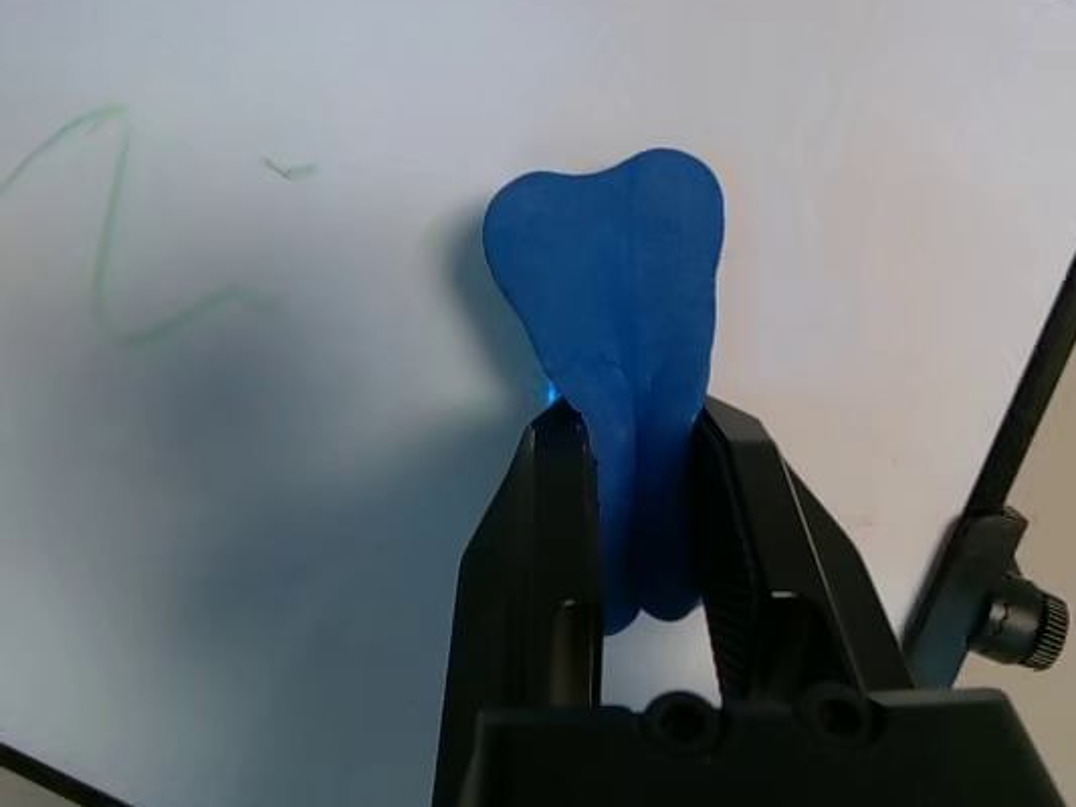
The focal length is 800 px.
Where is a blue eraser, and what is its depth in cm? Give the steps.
Pixel: (602, 261)
Endpoints: (593, 174), (682, 615)
Span in the image = √((682 − 593)² + (615 − 174)²) = 450 px
Physical span ≈ 7.1 cm
Distance from the camera = focal length × physical span / span in the image = 800 × 7.1 / 450 = 12.6 cm
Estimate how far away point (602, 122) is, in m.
0.155
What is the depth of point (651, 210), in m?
0.119
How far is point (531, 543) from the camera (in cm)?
8.7
